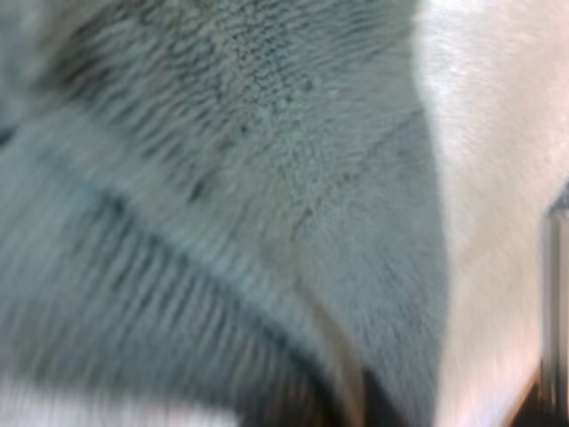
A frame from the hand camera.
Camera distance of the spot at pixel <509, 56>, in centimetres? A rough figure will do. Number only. 24
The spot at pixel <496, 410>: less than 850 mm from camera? Yes.
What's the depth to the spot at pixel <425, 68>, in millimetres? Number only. 196
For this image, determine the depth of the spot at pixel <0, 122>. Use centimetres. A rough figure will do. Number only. 10
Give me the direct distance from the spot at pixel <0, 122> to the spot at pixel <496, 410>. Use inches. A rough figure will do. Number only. 14
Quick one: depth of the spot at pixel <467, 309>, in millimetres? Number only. 278
